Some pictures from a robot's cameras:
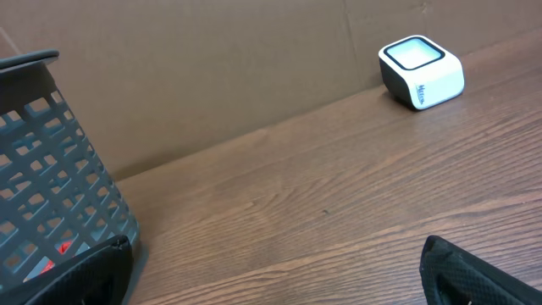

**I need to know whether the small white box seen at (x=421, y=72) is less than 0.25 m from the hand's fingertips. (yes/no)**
No

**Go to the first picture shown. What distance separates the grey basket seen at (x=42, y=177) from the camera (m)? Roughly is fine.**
0.25

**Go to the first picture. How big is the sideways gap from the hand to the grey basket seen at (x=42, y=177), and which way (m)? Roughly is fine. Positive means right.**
-0.21

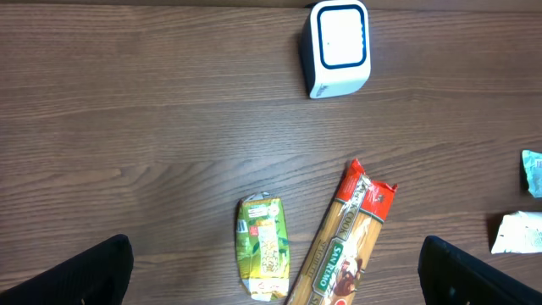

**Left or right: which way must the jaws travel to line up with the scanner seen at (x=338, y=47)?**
right

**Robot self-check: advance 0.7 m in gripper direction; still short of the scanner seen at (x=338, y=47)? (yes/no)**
No

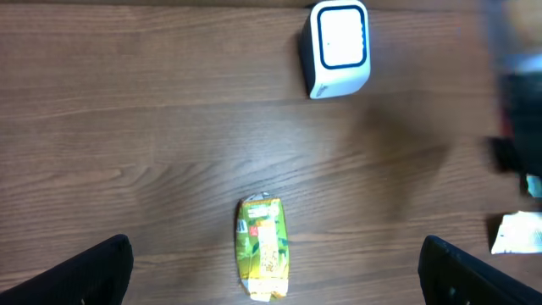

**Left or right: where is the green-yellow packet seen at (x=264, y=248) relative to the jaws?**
left

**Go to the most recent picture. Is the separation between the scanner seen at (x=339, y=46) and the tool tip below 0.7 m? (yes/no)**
Yes

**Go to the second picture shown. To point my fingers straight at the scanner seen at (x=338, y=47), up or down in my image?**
up

